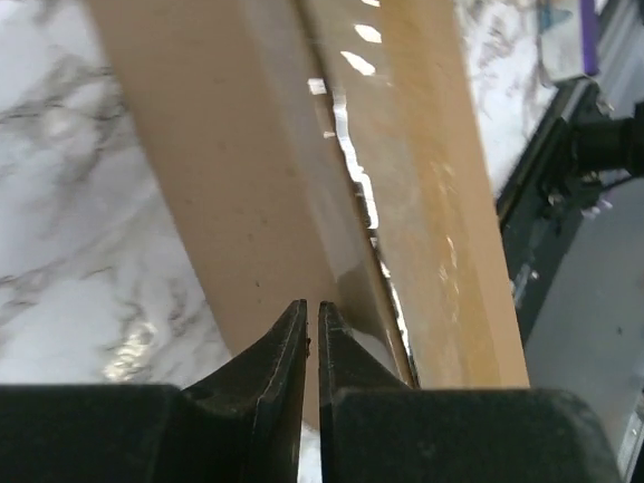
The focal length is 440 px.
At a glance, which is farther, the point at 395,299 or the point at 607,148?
the point at 607,148

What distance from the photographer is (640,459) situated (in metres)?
0.761

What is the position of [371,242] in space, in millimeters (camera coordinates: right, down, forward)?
(16, 0, 138)

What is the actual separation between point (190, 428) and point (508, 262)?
507 millimetres

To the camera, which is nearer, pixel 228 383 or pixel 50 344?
pixel 228 383

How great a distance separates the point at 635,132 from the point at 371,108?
487mm

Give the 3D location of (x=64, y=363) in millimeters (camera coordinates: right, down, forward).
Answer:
(-142, 67, 239)

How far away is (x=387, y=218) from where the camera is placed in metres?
0.141

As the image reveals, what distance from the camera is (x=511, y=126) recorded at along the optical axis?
482 millimetres

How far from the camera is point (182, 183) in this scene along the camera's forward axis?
23.5 centimetres

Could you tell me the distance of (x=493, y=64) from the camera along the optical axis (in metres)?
0.459

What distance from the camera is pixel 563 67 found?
0.493 m

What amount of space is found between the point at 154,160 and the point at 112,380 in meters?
0.131

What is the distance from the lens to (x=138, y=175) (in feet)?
0.854

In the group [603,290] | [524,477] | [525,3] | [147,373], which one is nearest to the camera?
[524,477]

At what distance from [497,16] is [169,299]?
0.434 metres

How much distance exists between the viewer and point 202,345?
28.5cm

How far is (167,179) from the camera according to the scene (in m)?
0.251

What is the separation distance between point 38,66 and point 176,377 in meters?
0.191

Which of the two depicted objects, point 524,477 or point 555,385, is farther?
point 555,385

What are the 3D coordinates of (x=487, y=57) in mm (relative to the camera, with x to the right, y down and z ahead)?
(171, -191, 452)

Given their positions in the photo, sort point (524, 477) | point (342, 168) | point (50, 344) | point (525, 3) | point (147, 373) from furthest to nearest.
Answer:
point (525, 3), point (147, 373), point (50, 344), point (342, 168), point (524, 477)

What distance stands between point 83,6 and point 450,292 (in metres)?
0.243
